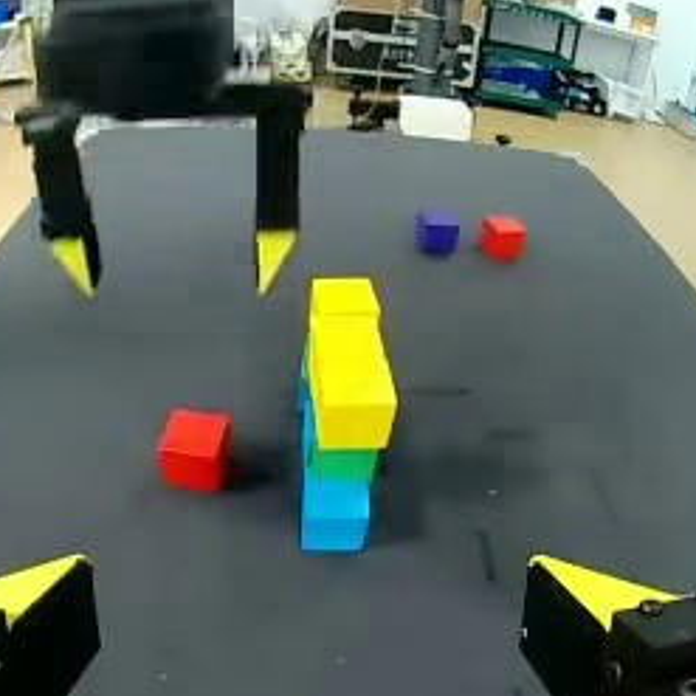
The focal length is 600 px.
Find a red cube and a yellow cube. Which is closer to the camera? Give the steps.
Red cube: pixel (195, 435), depth: about 29.9 cm
Yellow cube: pixel (353, 378), depth: about 25.2 cm
Depths: 25.2 < 29.9
Closer to the camera: yellow cube
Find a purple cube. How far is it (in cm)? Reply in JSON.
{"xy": [440, 229], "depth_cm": 50.6}
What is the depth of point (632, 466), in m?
0.341
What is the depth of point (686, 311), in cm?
48.8
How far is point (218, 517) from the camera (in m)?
0.296
